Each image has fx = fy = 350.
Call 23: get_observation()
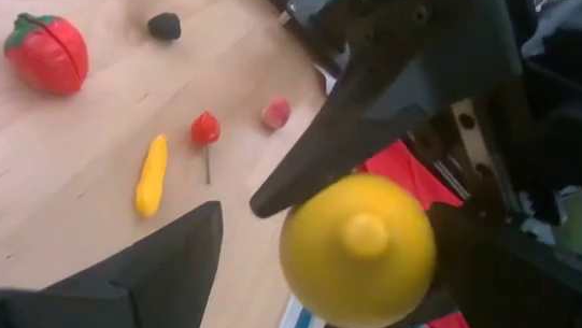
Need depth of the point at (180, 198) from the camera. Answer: 0.262 m
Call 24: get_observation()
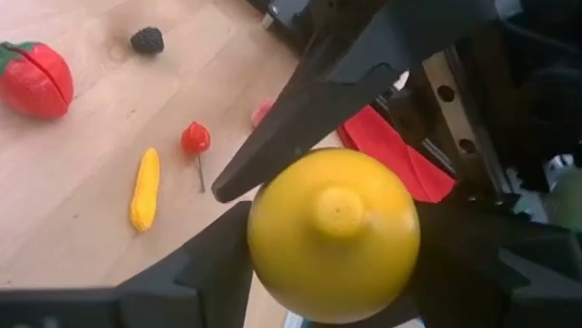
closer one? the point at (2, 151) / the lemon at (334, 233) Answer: the lemon at (334, 233)
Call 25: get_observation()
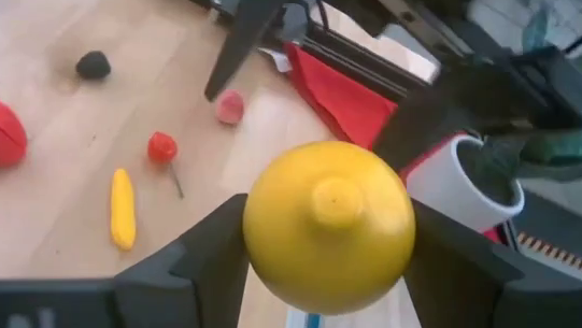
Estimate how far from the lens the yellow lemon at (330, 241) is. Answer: 0.078 m
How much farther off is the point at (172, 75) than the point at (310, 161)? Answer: 0.268 m
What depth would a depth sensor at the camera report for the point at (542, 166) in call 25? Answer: 0.311 m
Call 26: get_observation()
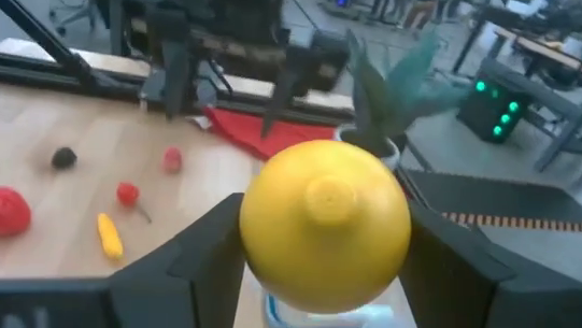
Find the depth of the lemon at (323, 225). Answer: 0.077 m
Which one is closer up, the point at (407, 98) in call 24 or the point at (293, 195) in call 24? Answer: the point at (293, 195) in call 24
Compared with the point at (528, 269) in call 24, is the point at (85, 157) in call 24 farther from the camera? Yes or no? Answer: yes
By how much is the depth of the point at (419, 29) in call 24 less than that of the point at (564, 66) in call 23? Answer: 0.021 m
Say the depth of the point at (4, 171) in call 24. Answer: 0.209 m
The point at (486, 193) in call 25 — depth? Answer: 0.359 m
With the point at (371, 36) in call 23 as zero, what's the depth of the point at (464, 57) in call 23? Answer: -0.038 m
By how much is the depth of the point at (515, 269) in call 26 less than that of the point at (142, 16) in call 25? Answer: 0.323 m
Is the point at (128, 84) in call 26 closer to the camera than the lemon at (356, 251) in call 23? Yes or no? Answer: no
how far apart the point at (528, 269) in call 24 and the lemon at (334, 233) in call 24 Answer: 0.037 m
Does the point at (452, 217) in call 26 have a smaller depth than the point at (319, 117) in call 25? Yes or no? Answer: no
